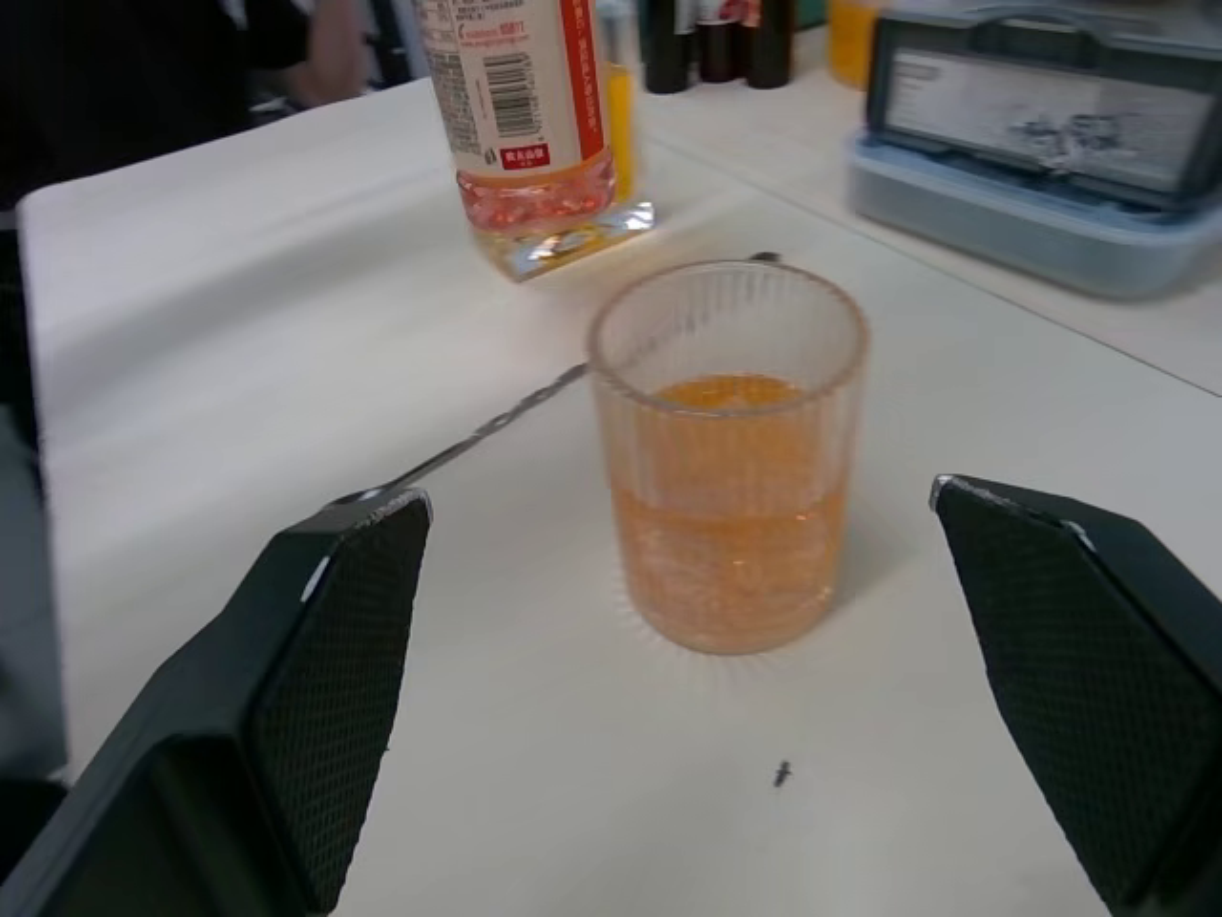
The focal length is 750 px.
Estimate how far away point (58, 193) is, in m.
0.549
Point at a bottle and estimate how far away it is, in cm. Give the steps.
Location: (516, 71)
Endpoints: (444, 121), (603, 103)
Span in pixels = √((603 − 444)² + (121 − 103)²) = 160 px
True span ≈ 7.5 cm
Depth = focal length × true span / span in pixels = 750 × 7.5 / 160 = 35.2 cm
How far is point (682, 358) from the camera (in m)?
0.215
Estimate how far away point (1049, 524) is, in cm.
7.7
